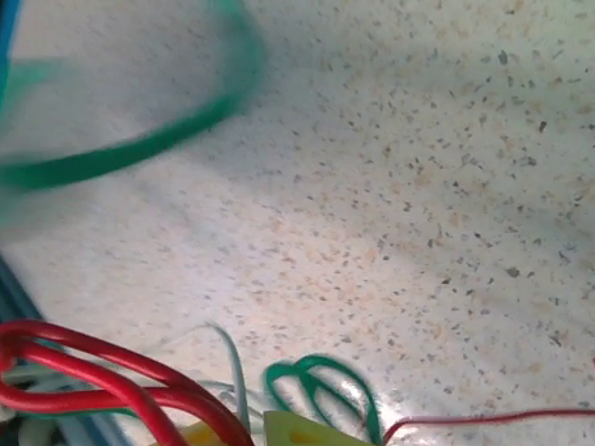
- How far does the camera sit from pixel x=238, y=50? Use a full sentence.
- From where the picture was taken, pixel x=238, y=50 is about 28.0 cm away.
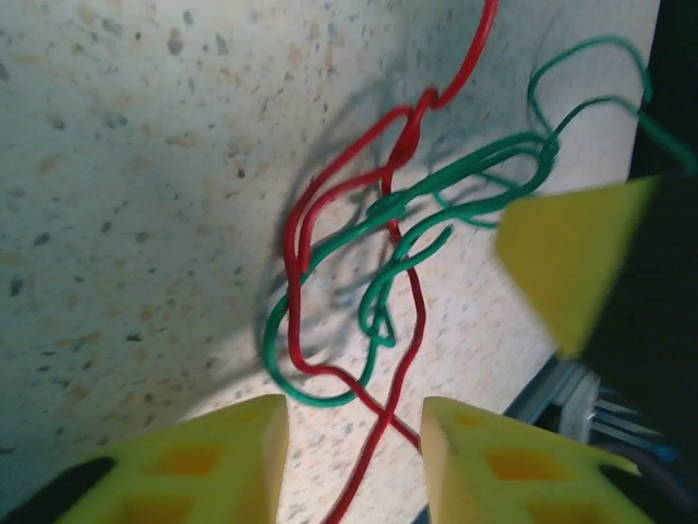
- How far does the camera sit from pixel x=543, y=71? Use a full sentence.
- From where the picture was taken, pixel x=543, y=71 is about 21.0 cm away.
